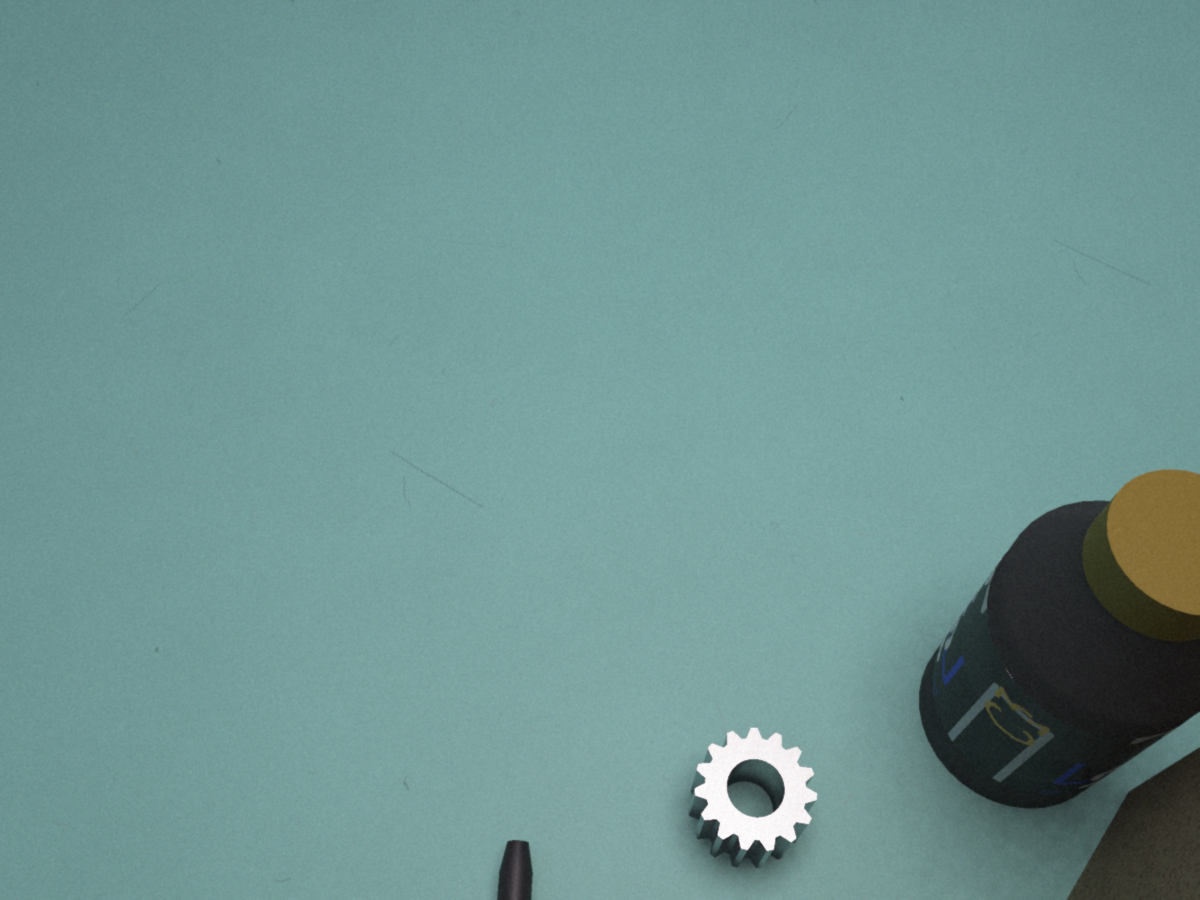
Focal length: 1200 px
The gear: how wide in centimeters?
2.9 cm.
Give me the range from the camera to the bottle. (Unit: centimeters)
23.7 cm.
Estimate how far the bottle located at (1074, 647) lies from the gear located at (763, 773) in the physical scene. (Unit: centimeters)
8.9 cm.
